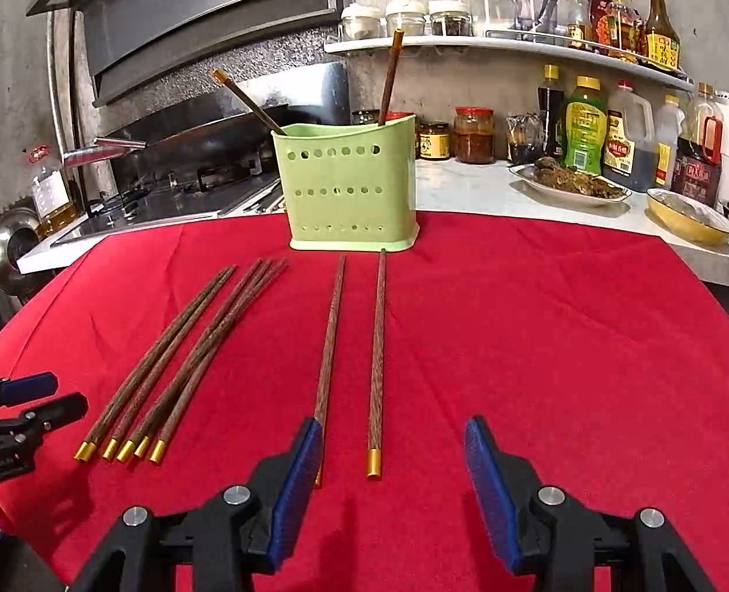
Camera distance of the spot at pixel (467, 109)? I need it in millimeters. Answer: 676 mm
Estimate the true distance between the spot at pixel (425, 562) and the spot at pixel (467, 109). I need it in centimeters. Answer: 78.4 cm
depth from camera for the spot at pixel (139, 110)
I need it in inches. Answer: 35.4 in
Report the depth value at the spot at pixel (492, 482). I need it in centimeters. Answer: 7.9 cm
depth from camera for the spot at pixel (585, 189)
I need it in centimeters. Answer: 47.8 cm
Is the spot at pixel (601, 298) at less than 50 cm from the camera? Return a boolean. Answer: True
